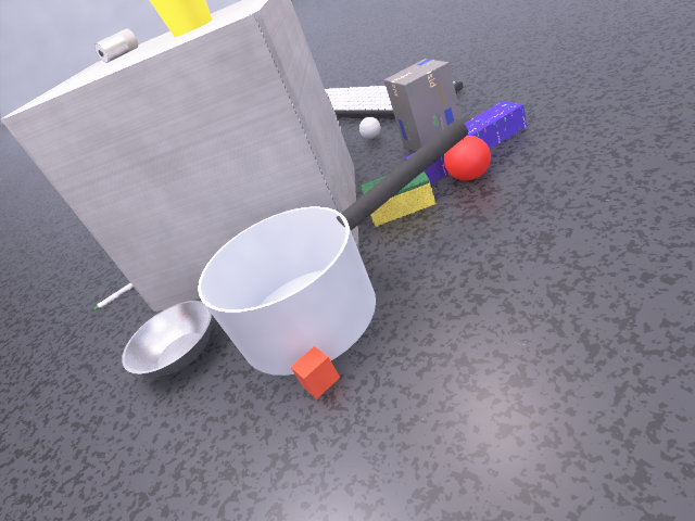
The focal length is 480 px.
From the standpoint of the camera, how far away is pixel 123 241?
0.611 metres

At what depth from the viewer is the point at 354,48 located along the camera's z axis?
1559mm

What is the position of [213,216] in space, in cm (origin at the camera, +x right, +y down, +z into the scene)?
(-16.6, -5.4, 59.2)

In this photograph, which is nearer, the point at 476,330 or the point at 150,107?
the point at 476,330

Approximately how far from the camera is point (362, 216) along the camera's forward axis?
1.686ft

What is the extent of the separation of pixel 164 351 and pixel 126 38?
0.419 metres

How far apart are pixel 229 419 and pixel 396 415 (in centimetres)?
17.1

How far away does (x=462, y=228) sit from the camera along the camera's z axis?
58.3 centimetres

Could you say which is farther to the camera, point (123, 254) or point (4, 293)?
point (4, 293)

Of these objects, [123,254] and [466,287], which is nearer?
[466,287]

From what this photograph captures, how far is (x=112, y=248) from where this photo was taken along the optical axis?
617 millimetres

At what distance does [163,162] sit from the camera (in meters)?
0.550

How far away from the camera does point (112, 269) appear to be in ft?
2.789

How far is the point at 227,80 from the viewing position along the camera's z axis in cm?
49.8

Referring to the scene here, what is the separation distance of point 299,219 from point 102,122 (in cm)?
23.7

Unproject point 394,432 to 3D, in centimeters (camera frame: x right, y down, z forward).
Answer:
(3.9, 14.1, 39.4)

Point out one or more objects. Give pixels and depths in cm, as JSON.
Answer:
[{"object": "box", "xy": [422, 101], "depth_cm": 72.7}, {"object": "pot", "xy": [293, 263], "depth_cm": 60.4}, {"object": "block", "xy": [315, 371], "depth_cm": 44.1}, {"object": "bowl", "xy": [168, 340], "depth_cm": 60.2}]

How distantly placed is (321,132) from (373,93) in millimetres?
505
